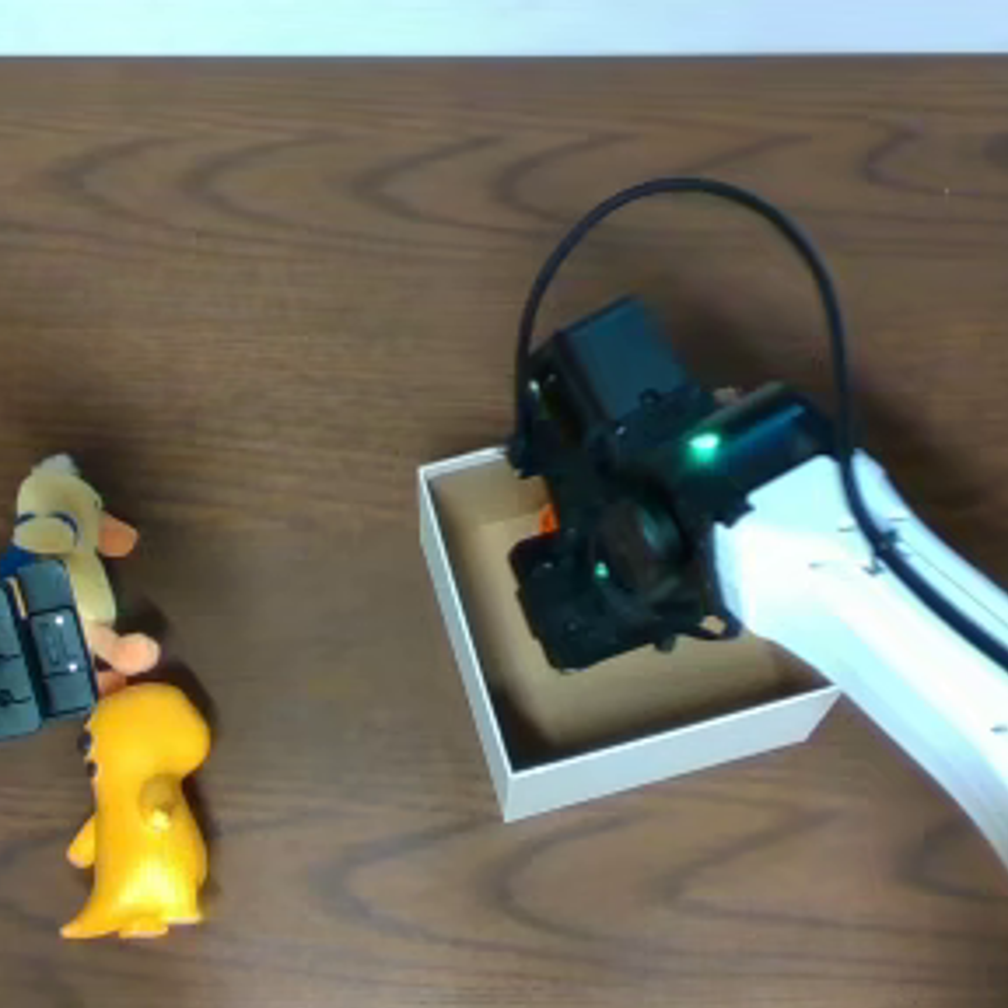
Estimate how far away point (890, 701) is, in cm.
53.6
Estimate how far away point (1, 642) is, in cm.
65.4
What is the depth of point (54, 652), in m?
0.677
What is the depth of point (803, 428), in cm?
59.9
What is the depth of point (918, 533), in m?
0.551
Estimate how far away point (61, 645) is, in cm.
67.7
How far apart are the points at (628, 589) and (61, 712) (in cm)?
25.8
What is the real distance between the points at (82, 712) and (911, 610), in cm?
34.7
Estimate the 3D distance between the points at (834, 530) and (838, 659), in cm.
4.5
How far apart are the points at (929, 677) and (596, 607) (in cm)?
26.1
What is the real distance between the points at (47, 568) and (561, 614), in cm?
24.4
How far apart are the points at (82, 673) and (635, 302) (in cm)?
28.1
